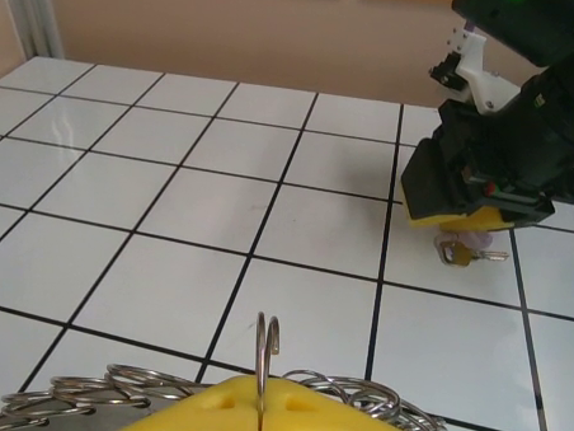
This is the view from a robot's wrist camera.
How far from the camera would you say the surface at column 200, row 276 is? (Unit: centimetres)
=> Approx. 37.0 centimetres
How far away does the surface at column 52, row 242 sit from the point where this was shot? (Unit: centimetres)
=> Approx. 39.2 centimetres
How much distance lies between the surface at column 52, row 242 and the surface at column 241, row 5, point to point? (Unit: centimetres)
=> Approx. 39.3 centimetres
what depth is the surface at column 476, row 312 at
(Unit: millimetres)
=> Approx. 357 millimetres
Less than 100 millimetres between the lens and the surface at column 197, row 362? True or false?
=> False
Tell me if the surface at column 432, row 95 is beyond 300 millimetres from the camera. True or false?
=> True
